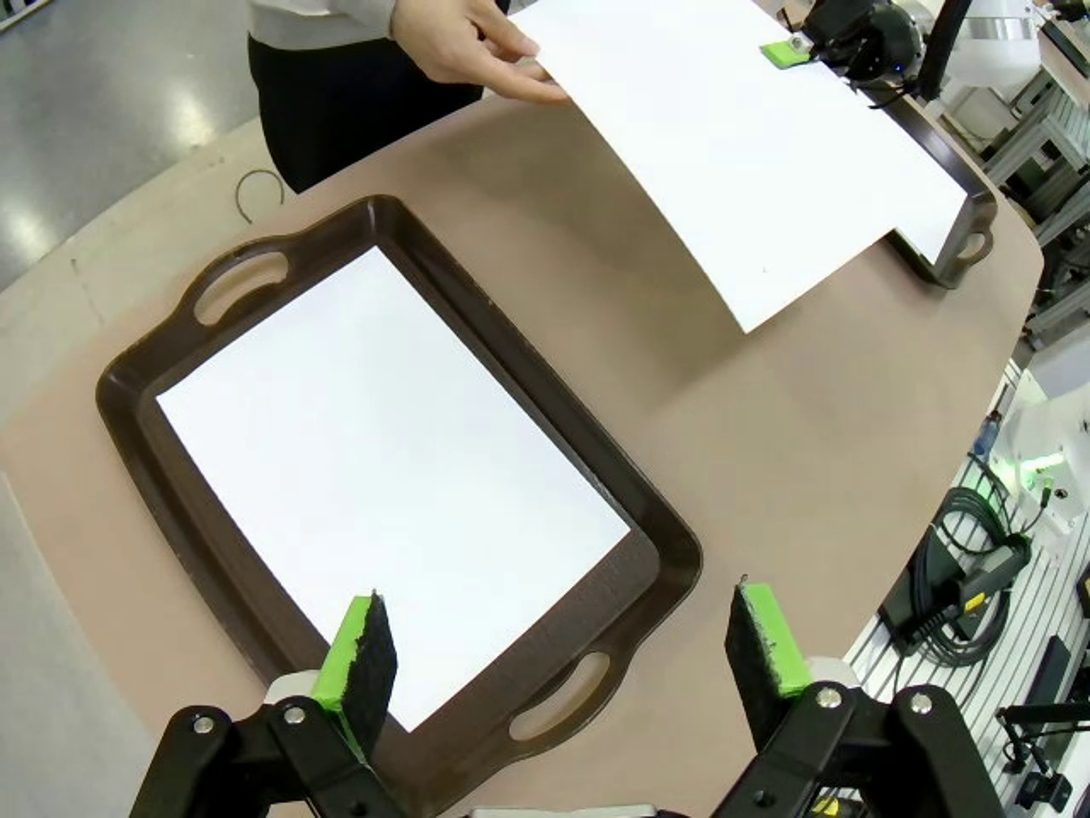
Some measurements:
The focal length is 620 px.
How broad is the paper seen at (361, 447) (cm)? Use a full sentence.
The paper seen at (361, 447) measures 21 centimetres across.
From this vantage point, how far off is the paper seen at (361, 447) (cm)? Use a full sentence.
The scene depth at the paper seen at (361, 447) is 42 centimetres.
